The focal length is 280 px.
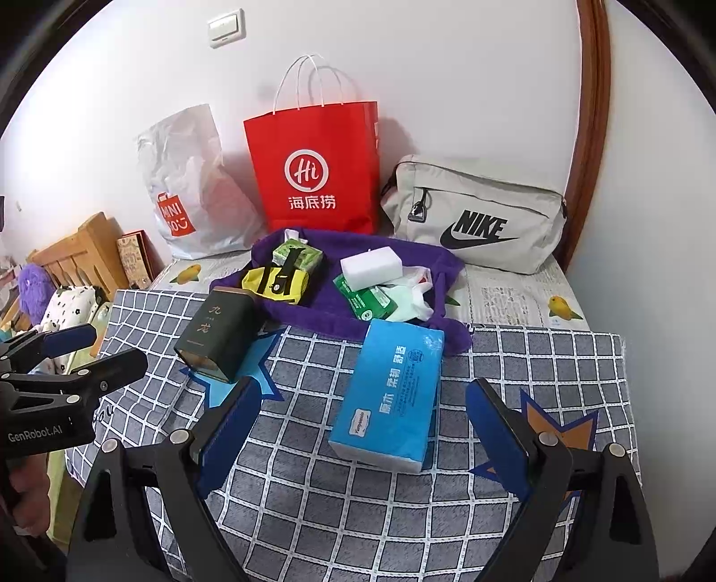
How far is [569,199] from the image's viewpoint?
0.504 meters

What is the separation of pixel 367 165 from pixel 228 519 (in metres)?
0.545

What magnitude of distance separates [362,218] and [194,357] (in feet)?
1.234

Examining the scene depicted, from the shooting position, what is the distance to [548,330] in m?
0.339

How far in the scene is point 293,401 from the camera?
0.311 meters

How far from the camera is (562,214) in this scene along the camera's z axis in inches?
17.86

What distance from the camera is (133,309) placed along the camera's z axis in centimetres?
43.0

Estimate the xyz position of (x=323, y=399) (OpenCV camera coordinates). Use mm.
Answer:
(-47, 113, 313)

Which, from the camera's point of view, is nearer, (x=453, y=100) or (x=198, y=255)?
(x=453, y=100)

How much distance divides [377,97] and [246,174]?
35.5 cm

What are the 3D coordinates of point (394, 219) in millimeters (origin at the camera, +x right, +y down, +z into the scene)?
(61, -167, 521)

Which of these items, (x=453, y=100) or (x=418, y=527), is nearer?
(x=418, y=527)

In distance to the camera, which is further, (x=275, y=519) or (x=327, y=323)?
(x=327, y=323)

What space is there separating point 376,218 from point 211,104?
49.2 cm

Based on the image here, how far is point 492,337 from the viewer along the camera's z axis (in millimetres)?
350

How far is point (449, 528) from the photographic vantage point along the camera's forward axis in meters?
0.182

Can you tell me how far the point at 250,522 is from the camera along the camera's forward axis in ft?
0.663
